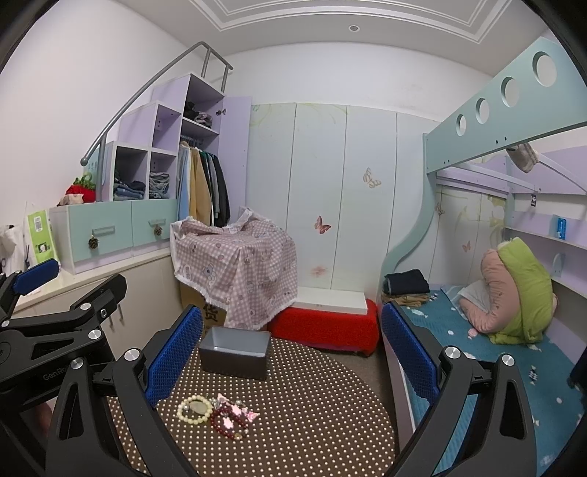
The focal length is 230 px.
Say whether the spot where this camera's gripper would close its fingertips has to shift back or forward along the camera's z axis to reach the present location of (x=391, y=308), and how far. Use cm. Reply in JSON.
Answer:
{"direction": "back", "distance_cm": 2.8}

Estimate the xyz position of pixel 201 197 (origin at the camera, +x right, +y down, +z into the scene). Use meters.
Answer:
(-0.576, -0.312, 1.410)

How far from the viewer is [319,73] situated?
151.9 centimetres

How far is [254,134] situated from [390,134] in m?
1.101

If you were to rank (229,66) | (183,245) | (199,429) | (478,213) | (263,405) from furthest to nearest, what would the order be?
(229,66) → (478,213) → (183,245) → (263,405) → (199,429)

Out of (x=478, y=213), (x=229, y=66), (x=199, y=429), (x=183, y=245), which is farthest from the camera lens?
(x=229, y=66)

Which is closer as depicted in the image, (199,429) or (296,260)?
(199,429)

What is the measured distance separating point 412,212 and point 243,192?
1329mm

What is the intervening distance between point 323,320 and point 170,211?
120.5cm

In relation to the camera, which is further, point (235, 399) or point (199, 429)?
point (235, 399)

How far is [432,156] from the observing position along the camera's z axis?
1279 millimetres

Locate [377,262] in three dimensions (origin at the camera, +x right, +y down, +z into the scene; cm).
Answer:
(69.5, 13.7, 166.9)

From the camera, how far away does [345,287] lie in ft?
5.775

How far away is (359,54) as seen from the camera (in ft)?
4.587

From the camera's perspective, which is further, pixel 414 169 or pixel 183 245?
pixel 414 169

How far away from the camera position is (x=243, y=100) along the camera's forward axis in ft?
5.300

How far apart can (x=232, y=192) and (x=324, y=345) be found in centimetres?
136.3

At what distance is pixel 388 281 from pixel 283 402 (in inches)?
51.51

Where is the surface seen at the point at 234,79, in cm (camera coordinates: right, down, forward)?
(-50.8, -155.2, 167.8)

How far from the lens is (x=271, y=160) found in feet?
5.657

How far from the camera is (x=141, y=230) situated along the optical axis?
40.86 inches

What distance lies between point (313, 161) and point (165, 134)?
1.112m

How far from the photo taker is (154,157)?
1168 millimetres

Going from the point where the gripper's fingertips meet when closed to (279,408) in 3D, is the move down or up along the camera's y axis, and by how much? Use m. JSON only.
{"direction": "down", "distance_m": 0.264}

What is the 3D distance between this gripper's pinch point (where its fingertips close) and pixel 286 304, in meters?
1.424

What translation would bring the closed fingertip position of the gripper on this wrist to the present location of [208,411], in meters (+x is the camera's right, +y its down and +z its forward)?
(-0.139, 0.253, 0.168)

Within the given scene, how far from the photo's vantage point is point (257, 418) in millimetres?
309
